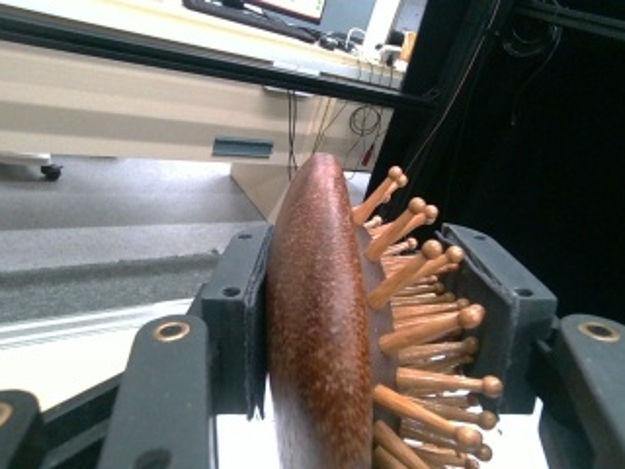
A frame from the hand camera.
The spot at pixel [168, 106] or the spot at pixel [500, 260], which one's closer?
spot at pixel [500, 260]
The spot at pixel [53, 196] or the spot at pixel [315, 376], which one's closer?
spot at pixel [315, 376]
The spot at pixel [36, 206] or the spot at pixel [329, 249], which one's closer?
spot at pixel [329, 249]
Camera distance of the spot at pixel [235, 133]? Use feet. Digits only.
4.5
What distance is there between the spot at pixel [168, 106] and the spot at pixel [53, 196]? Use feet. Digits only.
2.1
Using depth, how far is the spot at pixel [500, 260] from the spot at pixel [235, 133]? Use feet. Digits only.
4.5
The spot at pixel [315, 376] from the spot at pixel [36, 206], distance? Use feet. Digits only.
5.5
